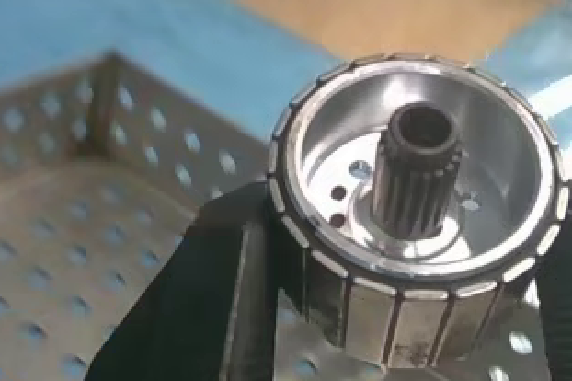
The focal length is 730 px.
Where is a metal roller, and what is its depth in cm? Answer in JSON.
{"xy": [414, 197], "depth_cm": 8.6}
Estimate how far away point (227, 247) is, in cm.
8.3
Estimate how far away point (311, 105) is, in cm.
9.9
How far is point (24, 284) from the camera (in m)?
0.20
